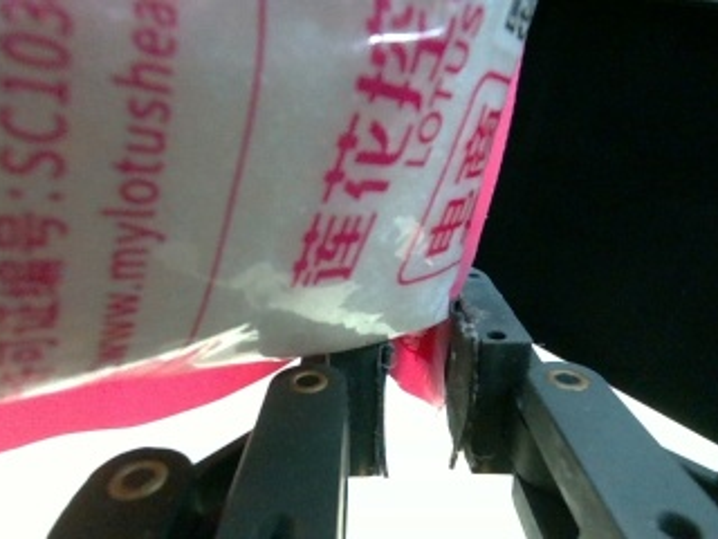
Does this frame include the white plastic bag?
Yes.
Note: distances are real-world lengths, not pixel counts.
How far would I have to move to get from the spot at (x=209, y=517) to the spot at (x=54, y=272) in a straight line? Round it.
Straight line: 3 cm.
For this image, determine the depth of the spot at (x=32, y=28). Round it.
Maybe 4 cm.
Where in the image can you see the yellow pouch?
I can't tell, because I don't see any yellow pouch.
